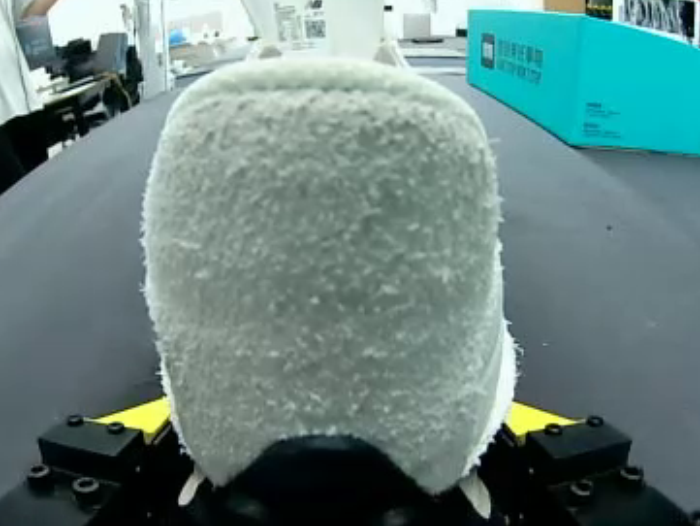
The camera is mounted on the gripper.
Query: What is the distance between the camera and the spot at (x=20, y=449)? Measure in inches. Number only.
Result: 4.4
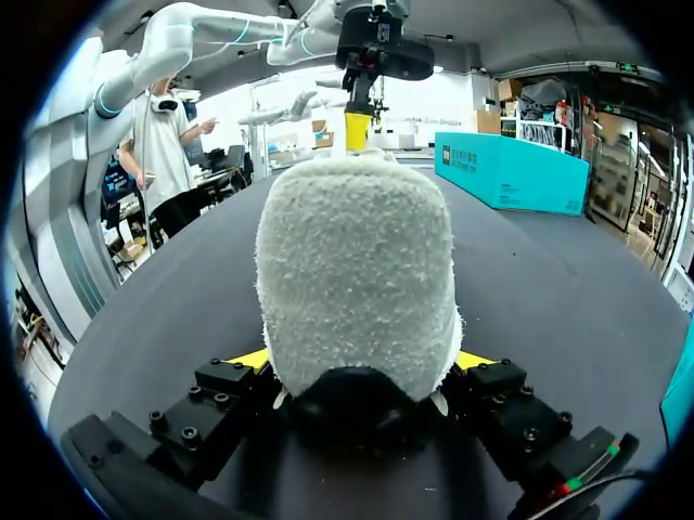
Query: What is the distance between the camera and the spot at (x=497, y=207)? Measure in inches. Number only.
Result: 14.2
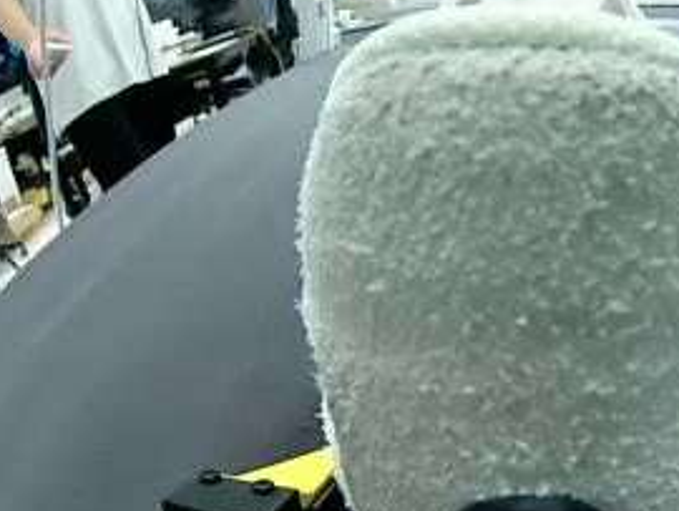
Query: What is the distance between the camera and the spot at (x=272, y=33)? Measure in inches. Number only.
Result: 94.2
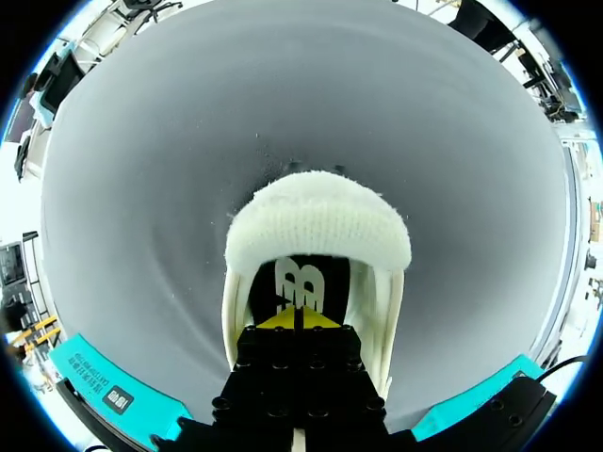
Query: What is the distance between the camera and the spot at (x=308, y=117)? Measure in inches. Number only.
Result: 5.6
